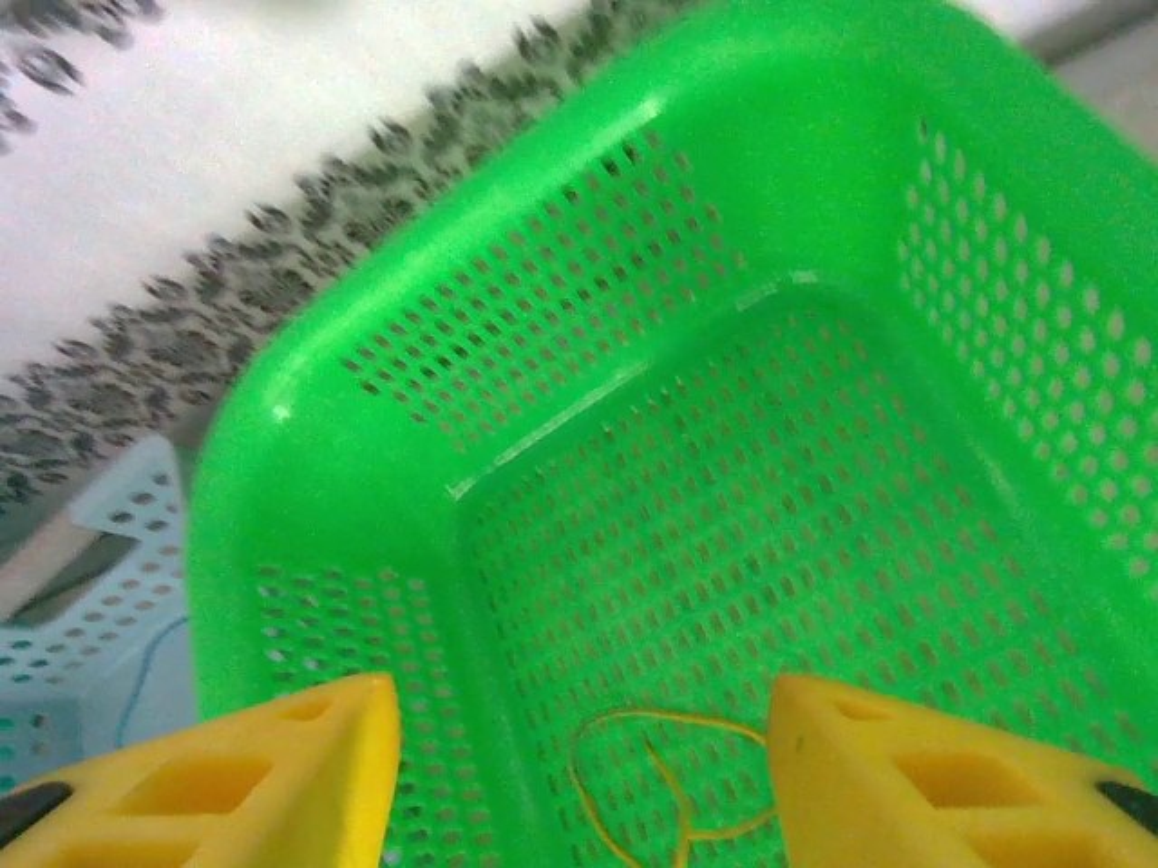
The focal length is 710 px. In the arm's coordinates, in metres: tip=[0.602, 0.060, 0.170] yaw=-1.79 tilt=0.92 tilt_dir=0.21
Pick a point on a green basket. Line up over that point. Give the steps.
Green basket: at (757, 378)
Going straight down, the gripper lands at: (816, 706)
Offset right in the image: about -0.006 m
Offset up in the image: about 0.110 m
Image right, in the arm's axes = (cos(yaw), sin(yaw)) = (cos(-1.79), sin(-1.79)) = (-0.217, -0.976)
Image up, in the arm's axes = (-sin(yaw), cos(yaw)) = (0.976, -0.217)
Move = offset right * image right + offset up * image up = -0.006 * (-0.217, -0.976) + 0.110 * (0.976, -0.217) = (0.109, -0.018) m
Target = tip + move = (0.602, 0.060) + (0.109, -0.018) = (0.711, 0.042) m
Distance to move = sqrt(0.109^2 + (-0.018)^2) = 0.110 m
Lined up before the move (within 0.02 m)? 0.110 >= 0.02, so no
